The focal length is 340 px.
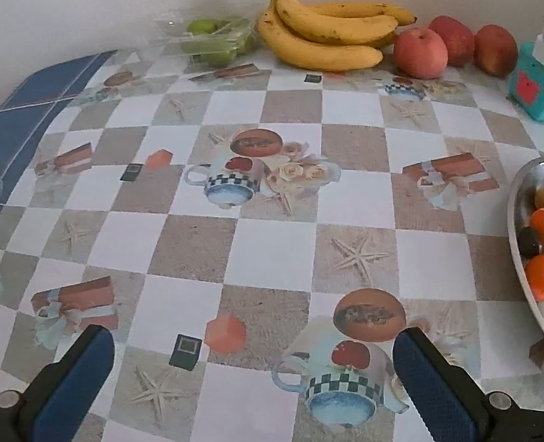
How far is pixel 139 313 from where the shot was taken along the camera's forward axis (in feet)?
0.804

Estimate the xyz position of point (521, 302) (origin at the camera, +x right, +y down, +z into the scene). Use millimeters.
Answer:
(208, 65, 217)

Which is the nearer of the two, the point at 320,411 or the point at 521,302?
the point at 320,411

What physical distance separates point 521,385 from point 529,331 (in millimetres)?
44

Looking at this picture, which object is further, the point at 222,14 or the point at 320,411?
the point at 222,14

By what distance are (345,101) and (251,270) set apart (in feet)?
0.741

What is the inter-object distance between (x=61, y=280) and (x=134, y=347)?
0.354 feet

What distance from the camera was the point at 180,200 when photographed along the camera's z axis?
0.307m

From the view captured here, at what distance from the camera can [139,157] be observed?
1.145ft

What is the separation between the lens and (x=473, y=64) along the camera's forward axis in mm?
418

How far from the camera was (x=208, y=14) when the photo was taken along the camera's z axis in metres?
0.487

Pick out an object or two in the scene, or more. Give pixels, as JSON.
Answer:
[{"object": "round steel plate", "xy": [539, 177]}]

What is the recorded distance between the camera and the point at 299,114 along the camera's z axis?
1.171 ft

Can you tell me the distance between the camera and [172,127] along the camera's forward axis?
37.1cm

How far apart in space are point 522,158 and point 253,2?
455mm

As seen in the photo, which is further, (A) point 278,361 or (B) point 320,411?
(A) point 278,361

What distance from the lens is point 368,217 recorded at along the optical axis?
0.912 ft

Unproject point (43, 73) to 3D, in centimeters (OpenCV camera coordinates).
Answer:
(-49.3, -32.8, 56.1)
